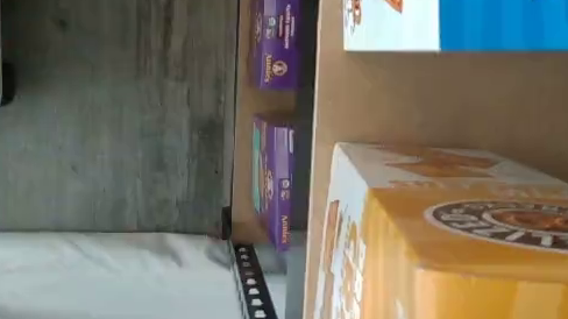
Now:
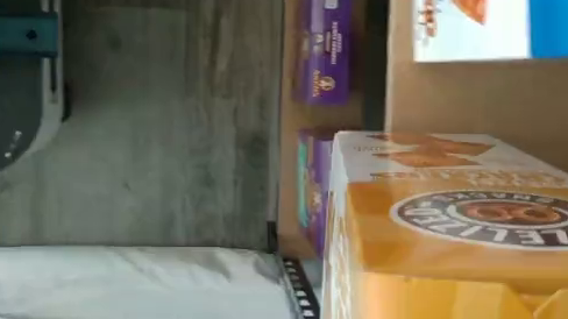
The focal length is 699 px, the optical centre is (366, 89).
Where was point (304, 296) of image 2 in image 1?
[254, 284]
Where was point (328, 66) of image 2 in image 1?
[281, 51]
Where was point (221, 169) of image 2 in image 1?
[174, 154]
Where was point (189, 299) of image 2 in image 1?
[138, 287]
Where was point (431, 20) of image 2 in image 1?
[357, 6]
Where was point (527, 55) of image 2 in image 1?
[437, 47]
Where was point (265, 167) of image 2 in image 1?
[220, 152]
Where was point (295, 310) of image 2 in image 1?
[241, 298]
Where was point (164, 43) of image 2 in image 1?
[115, 24]
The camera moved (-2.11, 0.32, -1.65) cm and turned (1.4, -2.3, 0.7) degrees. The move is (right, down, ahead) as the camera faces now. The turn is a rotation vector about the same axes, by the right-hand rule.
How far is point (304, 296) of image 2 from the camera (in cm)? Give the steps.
Same point in image 1: (254, 284)
Lens distortion: small
Without the rotation = (254, 284) rotated by (-1.4, 2.3, -0.7) degrees = (284, 303)
Parallax in x = 284 − 304 = -20 px
Pixels from centre = 284 − 366 = -82 px
Depth = (focal length × move right − pixels from centre × move ahead) / parallax = (699 × (-2.11) − (-82) × (-1.65)) / (-20) = (-1474.89 − 135.3) / (-20) = -1610.19 / (-20) = 80.5 cm
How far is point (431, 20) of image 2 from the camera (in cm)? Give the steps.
Same point in image 1: (357, 6)
Lens distortion: small
Without the rotation = (357, 6) rotated by (-1.4, 2.3, -0.7) degrees = (384, 23)
Parallax in x = 384 − 431 = -47 px
Pixels from centre = 384 − 366 = 18 px
Depth = (focal length × move right − pixels from centre × move ahead) / parallax = (699 × (-2.11) − 18 × (-1.65)) / (-47) = (-1474.89 − (-29.7)) / (-47) = -1445.19 / (-47) = 30.7 cm
